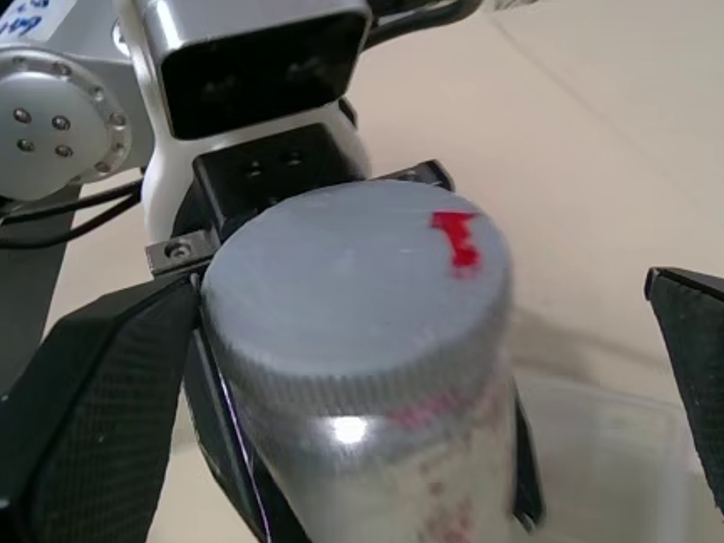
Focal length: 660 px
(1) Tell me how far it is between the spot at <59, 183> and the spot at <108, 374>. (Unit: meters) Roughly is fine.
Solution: approx 0.19 metres
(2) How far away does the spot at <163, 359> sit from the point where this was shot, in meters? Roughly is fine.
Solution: It's 0.08 metres away.
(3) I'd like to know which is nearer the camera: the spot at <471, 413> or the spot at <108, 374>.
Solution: The spot at <108, 374>, I think.
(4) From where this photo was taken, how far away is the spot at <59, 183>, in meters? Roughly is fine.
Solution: It's roughly 0.23 metres from the lens.
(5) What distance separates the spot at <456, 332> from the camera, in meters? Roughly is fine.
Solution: About 0.09 metres.
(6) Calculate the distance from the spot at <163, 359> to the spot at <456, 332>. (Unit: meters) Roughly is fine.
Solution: That's roughly 0.04 metres.
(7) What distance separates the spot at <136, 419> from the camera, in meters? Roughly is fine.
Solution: I'd say 0.08 metres.
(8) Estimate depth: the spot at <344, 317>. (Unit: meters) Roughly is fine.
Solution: Estimated at 0.09 metres.
